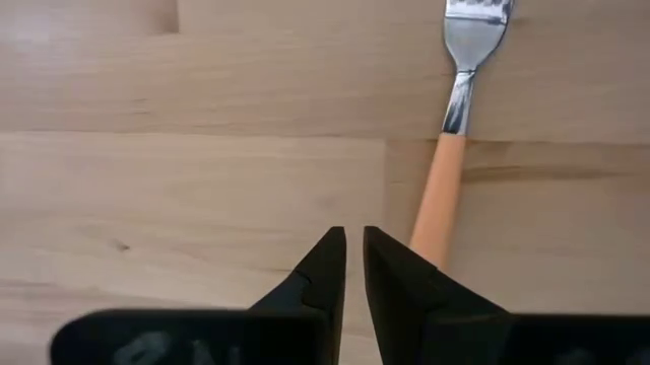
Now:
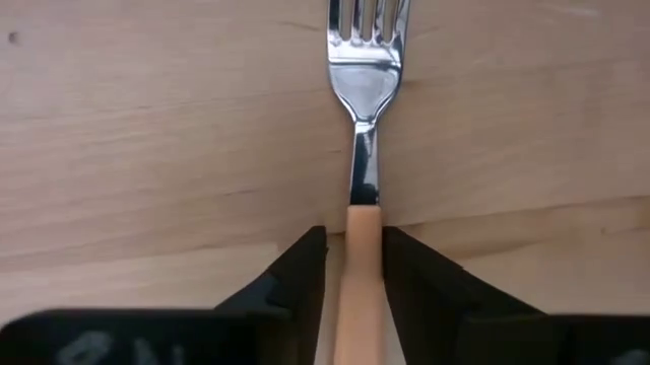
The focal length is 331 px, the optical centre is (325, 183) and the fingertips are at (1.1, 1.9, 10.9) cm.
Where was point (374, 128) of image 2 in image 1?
[473, 75]
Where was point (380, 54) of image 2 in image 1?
[491, 11]
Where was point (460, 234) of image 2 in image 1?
[542, 158]
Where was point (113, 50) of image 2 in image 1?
out of view
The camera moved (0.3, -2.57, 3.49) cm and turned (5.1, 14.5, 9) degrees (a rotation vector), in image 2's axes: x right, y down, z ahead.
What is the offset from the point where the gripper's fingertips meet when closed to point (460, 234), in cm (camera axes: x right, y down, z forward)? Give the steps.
Same point in image 1: (542, 158)
Lens distortion: small
Without the rotation = (542, 158) rotated by (-5.1, -14.5, -9) degrees = (433, 165)
Shift in y = 165 - 234 = -69 px
Pixels from centre = 165 - 183 = -18 px
Depth = (focal length × move down - pixels from centre × move ahead) / shift = (331 × (-2.57) - (-18) × 3.49) / (-69) = (-850.67 - (-62.82)) / (-69) = -787.85 / (-69) = 11.4 cm
Right of the camera = (x - centre x) × depth / focal length = (460 - 325) × 11.4 / 331 = 4.6 cm
Down from the camera = (y - centre y) × depth / focal length = (234 - 183) × 11.4 / 331 = 1.8 cm
From the fingertips = (right, down, depth) - fingertips = (4.6, 1.8, 11.4) - (1.1, 1.9, 10.9) = (3.5, -0.1, 0.5) cm
If I closed now, would that point be between the fingertips? maybe
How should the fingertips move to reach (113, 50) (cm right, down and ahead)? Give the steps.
Same point in image 1: out of view, so can't triangulate
Depth by eye ≈ 9.6 cm
Right of the camera = (x - centre x) × depth / focal length = (113 - 325) × 9.6 / 331 = -6.1 cm
Down from the camera = (y - centre y) × depth / focal length = (50 - 183) × 9.6 / 331 = -3.9 cm
From the fingertips = (right, down, depth) - fingertips = (-6.1, -3.9, 9.6) - (1.1, 1.9, 10.9) = (-7.2, -5.8, -1.3) cm
If I closed now, would that point be between the fingertips? no
